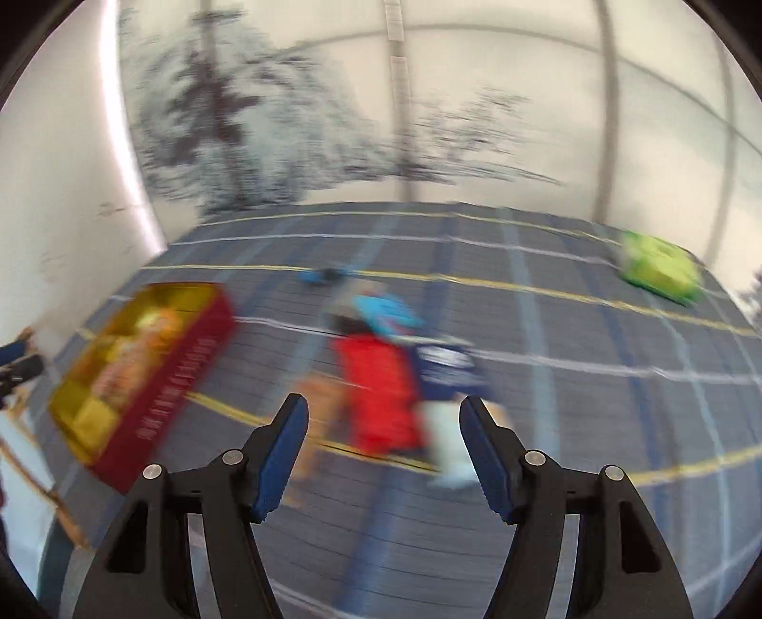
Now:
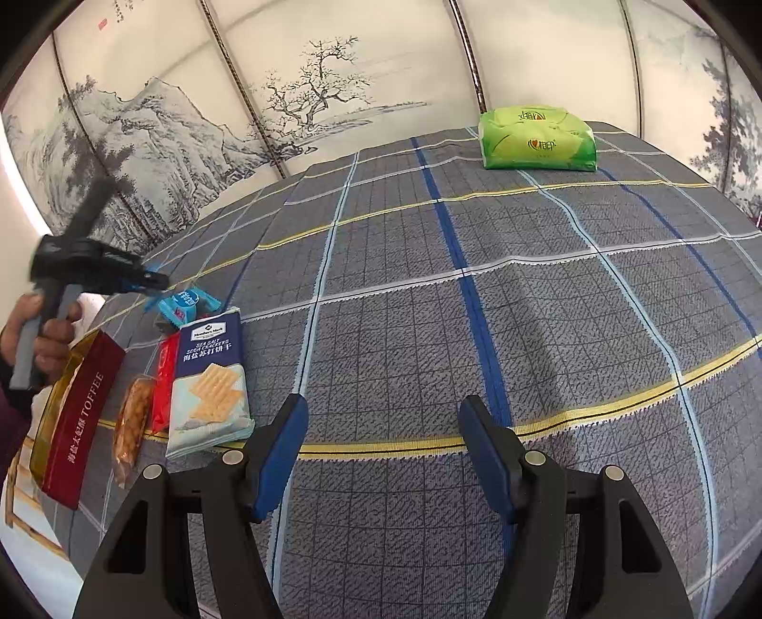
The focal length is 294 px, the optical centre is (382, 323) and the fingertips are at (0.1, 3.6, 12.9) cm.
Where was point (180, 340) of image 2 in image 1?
[395, 351]
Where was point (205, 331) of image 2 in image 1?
[437, 354]
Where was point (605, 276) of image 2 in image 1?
[698, 395]
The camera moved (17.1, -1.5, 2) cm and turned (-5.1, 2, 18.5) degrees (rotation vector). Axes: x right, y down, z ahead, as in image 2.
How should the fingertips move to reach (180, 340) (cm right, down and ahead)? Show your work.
In image 1: (395, 351)
Lens distortion: too large to triangulate
Depth ~ 18.8 cm
Right of the camera ~ -15.6 cm
Down from the camera ~ 1.3 cm
Offset = (right, down, depth) - fingertips = (-15.6, 1.3, 18.8) - (0.1, 3.6, 12.9) = (-15.7, -2.3, 5.9) cm
Between the fingers? no
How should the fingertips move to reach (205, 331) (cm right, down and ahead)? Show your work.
In image 1: (437, 354)
Lens distortion: too large to triangulate
Depth ~ 19.4 cm
Right of the camera ~ -13.4 cm
Down from the camera ~ 0.6 cm
Offset = (right, down, depth) - fingertips = (-13.4, 0.6, 19.4) - (0.1, 3.6, 12.9) = (-13.5, -3.0, 6.5) cm
Between the fingers? no
